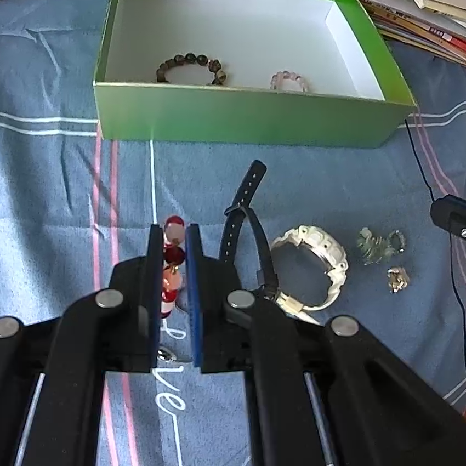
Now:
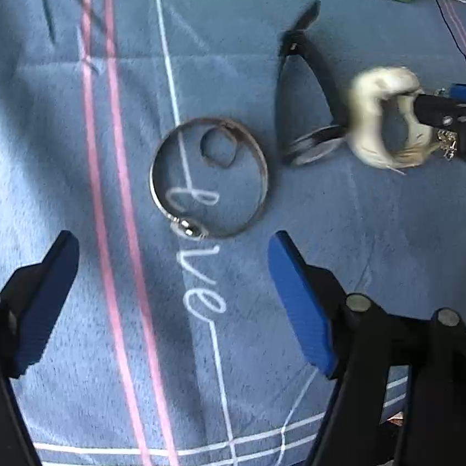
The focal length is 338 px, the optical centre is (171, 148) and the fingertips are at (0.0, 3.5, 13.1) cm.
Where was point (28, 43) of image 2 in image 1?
[51, 204]
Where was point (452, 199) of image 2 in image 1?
[395, 324]
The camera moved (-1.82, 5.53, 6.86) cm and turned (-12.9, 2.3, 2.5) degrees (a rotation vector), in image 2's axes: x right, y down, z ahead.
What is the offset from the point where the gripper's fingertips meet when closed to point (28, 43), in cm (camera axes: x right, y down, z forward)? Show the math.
Same point in image 1: (51, 204)
Lens distortion: too large to triangulate
Depth by eye ≈ 18.3 cm
Right of the camera ≈ -8.6 cm
Down from the camera ≈ -6.3 cm
Offset = (right, down, depth) - fingertips = (-8.6, -6.3, 18.3) - (0.0, 3.5, 13.1) = (-8.6, -9.8, 5.2) cm
If I closed now, would that point be between the fingertips? no
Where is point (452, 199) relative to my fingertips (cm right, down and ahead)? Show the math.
Same point in image 1: (395, 324)
Lens distortion: too large to triangulate
Depth by eye ≈ 17.8 cm
Right of the camera ≈ 20.2 cm
Down from the camera ≈ 3.7 cm
Offset = (right, down, depth) - fingertips = (20.2, 3.7, 17.8) - (0.0, 3.5, 13.1) = (20.2, 0.2, 4.7) cm
If I closed now, would that point be between the fingertips? no
